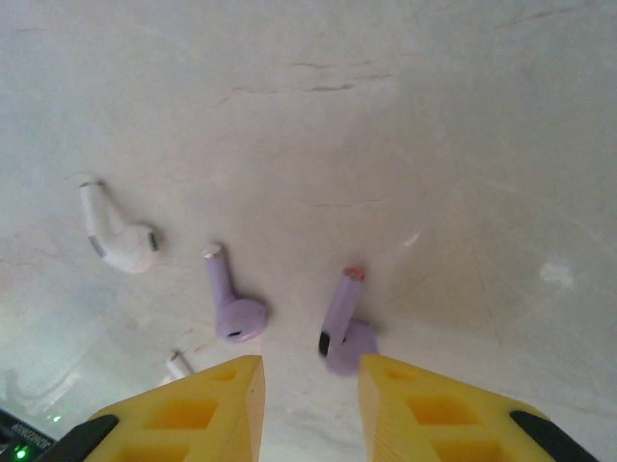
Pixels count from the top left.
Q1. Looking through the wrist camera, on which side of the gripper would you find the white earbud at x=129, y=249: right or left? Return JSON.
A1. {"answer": "left"}

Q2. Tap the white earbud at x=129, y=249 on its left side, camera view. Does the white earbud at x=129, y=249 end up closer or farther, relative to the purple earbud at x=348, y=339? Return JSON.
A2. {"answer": "closer"}

